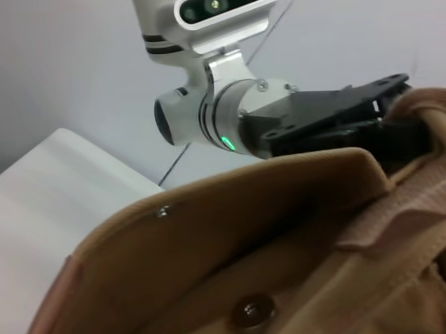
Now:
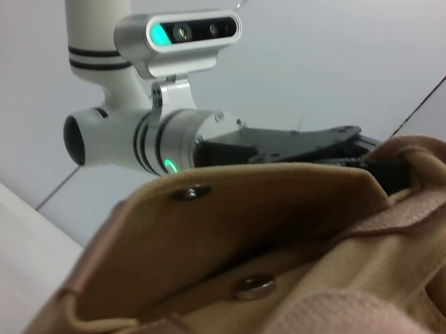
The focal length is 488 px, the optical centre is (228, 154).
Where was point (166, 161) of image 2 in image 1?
[223, 138]
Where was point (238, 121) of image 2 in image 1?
[287, 86]
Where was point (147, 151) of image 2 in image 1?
[209, 128]
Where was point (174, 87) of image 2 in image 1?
[224, 60]
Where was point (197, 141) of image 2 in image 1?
[241, 116]
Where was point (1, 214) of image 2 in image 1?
[125, 192]
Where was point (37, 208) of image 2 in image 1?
[160, 182]
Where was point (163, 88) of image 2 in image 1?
[212, 64]
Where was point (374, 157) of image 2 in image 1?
[391, 118]
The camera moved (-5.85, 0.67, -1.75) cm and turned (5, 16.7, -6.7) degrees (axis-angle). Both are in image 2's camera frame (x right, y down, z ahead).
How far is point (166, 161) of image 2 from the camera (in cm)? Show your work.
Same point in image 1: (223, 138)
Lens distortion: small
Corrected for the turn = (223, 138) rotated by (-5, -16.7, 6.7) degrees = (76, 172)
Disparity in x = 76 − 166 = -90 px
Pixels from centre = 76 − 228 = -152 px
Depth = (focal length × move right − pixels from centre × move ahead) ÷ disparity = (488 × (-5.85) − (-152) × (-1.75)) ÷ (-90) = (-2854.8 − 266) ÷ (-90) = -3120.8 ÷ (-90) = 34.7 cm
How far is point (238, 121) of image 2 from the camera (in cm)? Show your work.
Same point in image 1: (287, 86)
Lens distortion: small
Corrected for the turn = (287, 86) rotated by (-5, -16.7, 6.7) degrees = (149, 128)
Disparity in x = 149 − 238 = -89 px
Pixels from centre = 149 − 228 = -79 px
Depth = (focal length × move right − pixels from centre × move ahead) ÷ disparity = (488 × (-5.85) − (-79) × (-1.75)) ÷ (-89) = (-2854.8 − 138.25) ÷ (-89) = -2993.05 ÷ (-89) = 33.6 cm
